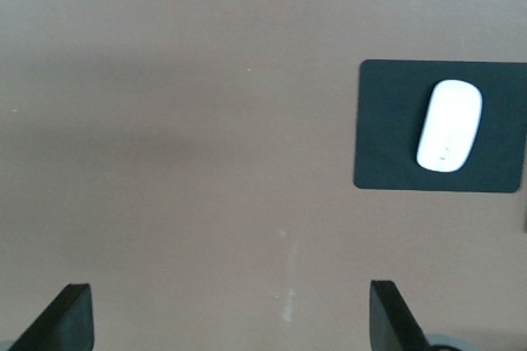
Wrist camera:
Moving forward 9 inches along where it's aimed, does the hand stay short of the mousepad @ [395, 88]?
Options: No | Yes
Yes
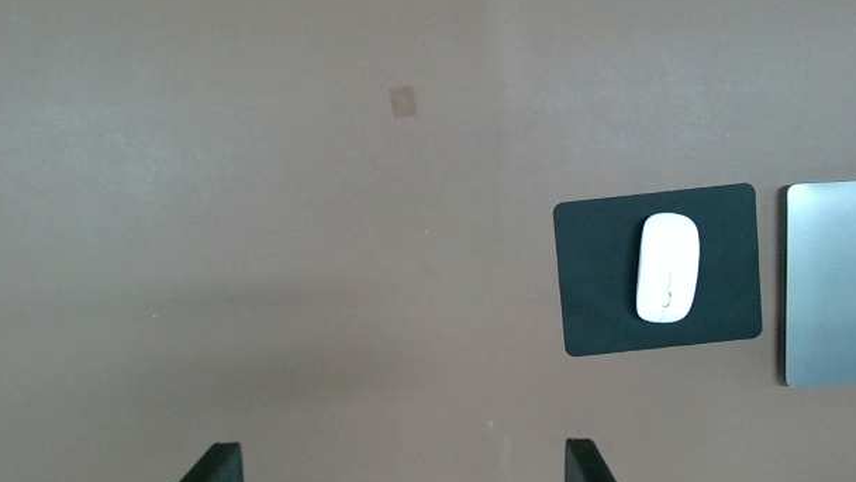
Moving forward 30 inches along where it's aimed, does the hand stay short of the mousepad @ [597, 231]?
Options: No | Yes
No
